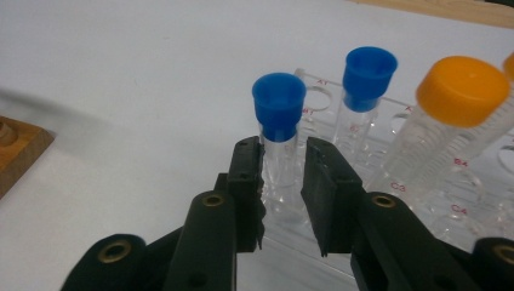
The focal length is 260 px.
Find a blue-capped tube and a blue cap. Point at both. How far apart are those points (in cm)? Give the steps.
Blue-capped tube: pixel (371, 63), depth ≈ 8.9 cm
Blue cap: pixel (279, 90), depth ≈ 7.2 cm
Difference in the image plane ≈ 3.5 cm
Depth difference = 8.9 − 7.2 = 1.7 cm
Total distance = √(difference in the image plane² + depth difference²) = √(3.5² + 1.7²) = 3.9 cm
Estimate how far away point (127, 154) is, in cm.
20.7
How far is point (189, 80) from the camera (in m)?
0.251
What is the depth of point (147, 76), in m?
0.256
